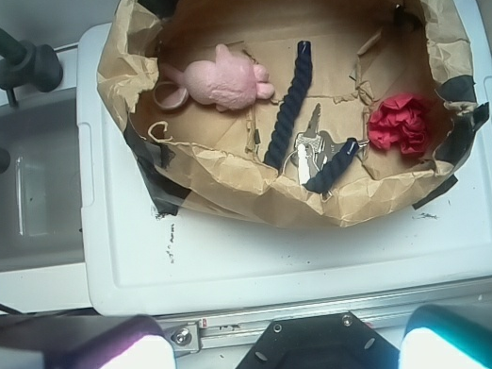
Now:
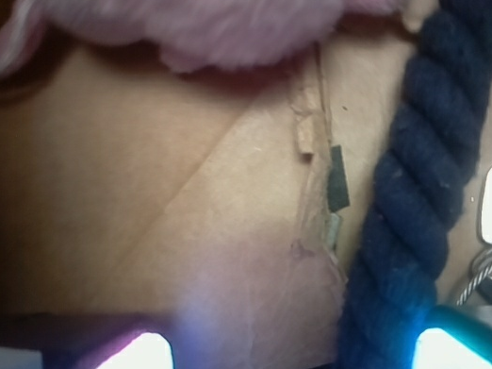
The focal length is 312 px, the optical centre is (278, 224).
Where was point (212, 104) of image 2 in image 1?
[228, 118]
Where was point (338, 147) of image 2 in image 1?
[257, 129]
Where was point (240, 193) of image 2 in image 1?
[234, 139]
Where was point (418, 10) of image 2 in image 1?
[276, 98]
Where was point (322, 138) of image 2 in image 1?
[254, 126]
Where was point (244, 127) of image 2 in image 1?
[235, 124]
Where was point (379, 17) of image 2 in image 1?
[267, 99]
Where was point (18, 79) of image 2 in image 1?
[175, 109]
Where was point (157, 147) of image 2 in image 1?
[214, 128]
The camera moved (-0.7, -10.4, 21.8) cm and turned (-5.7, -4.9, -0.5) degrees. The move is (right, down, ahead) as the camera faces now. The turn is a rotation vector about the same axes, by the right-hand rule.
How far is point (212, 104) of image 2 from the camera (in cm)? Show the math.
Same point in image 1: (228, 118)
Lens distortion: small
With the camera's turn undone = (228, 118) rotated by (5.7, 4.9, 0.5) degrees = (255, 83)
Disparity in x = 255 − 212 = 43 px
Pixels from centre = 255 − 278 = -23 px
Depth = (focal length × move right − pixels from centre × move ahead) / disparity = (312 × (-0.7) − (-23) × 21.8) / 43 = (-218.4 − (-501.4)) / 43 = 283 / 43 = 6.6 cm
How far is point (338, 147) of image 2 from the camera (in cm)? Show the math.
Same point in image 1: (257, 129)
Lens distortion: small
With the camera's turn undone = (257, 129) rotated by (5.7, 4.9, 0.5) degrees = (284, 94)
Disparity in x = 284 − 338 = -54 px
Pixels from centre = 284 − 278 = 6 px
Depth = (focal length × move right − pixels from centre × move ahead) / disparity = (312 × (-0.7) − 6 × 21.8) / (-54) = (-218.4 − 130.8) / (-54) = -349.2 / (-54) = 6.5 cm
